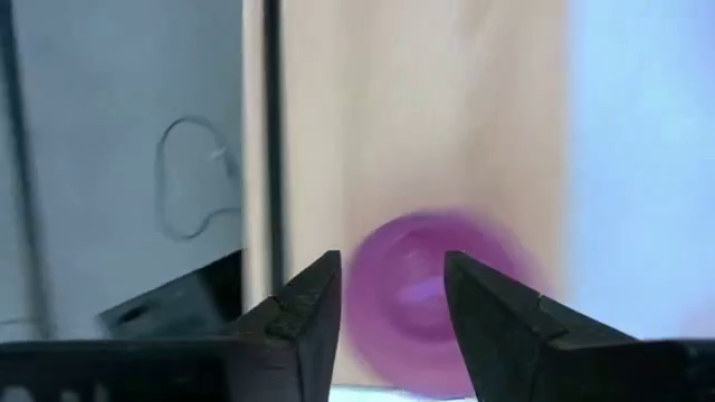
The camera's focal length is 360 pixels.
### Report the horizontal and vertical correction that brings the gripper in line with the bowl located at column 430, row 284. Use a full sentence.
Aiming the tool tip at the bowl located at column 430, row 284 without moving forward requires 3.8 centimeters to the right and 8.3 centimeters down.

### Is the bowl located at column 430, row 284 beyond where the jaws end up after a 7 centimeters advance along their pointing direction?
yes

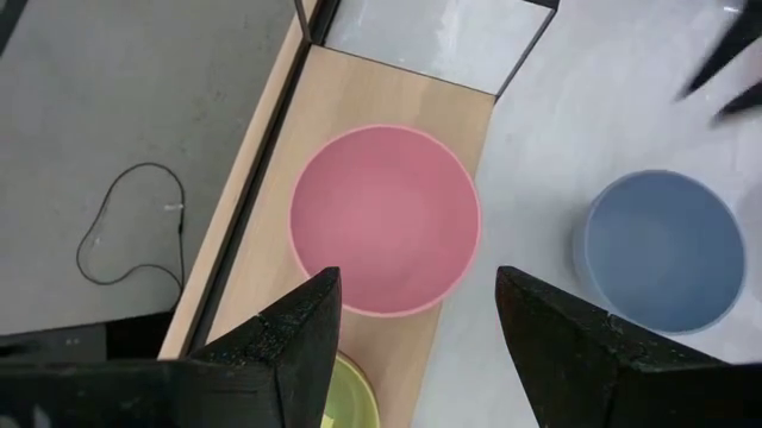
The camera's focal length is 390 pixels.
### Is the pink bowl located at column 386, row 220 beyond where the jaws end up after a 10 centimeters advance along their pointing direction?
yes

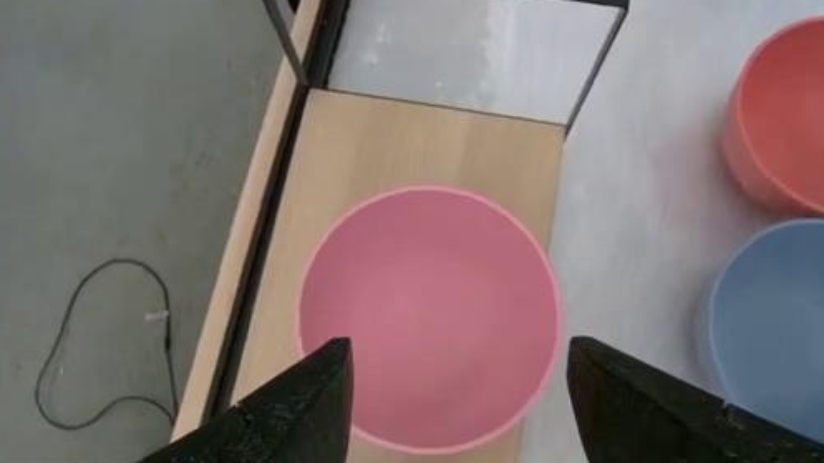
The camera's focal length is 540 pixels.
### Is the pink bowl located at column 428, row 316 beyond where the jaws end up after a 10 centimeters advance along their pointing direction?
yes

